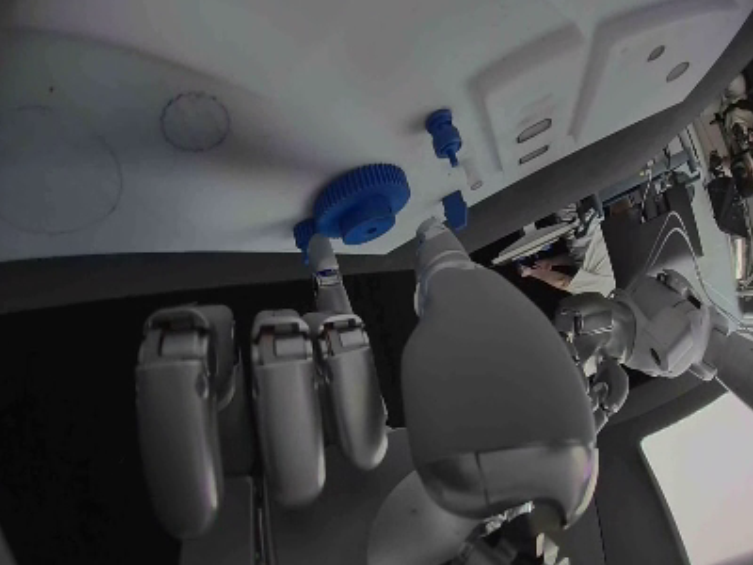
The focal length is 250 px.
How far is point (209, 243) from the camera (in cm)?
12.8
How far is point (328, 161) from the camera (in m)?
0.111
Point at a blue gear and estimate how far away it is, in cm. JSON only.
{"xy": [360, 206], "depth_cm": 13.5}
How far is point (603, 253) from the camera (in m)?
1.171
